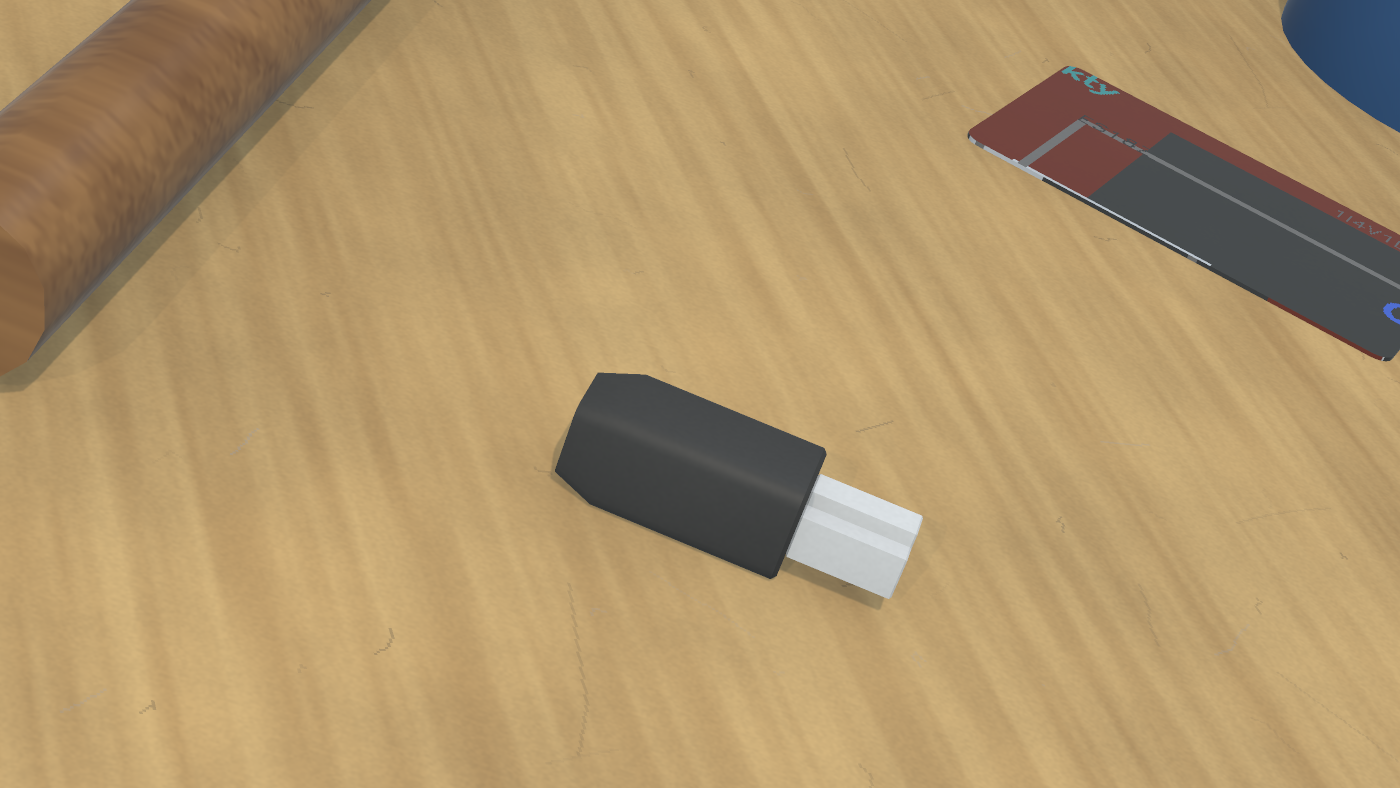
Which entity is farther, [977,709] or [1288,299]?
[1288,299]

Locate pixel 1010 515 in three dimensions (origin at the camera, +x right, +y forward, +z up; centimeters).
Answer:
(4.5, 40.1, -1.8)

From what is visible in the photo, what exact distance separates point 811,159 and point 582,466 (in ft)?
0.418

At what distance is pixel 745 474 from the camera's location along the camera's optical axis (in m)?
0.361

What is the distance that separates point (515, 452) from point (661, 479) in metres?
0.023

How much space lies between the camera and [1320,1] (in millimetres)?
589

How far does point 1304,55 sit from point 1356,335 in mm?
124

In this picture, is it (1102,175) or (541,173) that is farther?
(1102,175)

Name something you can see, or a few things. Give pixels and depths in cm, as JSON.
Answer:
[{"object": "plug", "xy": [728, 484], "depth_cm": 36.1}]

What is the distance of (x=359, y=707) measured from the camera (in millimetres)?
320

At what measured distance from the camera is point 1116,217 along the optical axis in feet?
1.627

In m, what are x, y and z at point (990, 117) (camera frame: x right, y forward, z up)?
(0.054, 0.514, 0.051)

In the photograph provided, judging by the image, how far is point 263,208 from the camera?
407 mm

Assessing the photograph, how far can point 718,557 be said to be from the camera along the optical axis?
0.368 m

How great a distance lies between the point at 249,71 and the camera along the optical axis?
0.397 meters

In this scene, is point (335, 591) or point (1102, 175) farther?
point (1102, 175)

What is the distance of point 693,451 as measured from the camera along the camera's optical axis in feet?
1.185
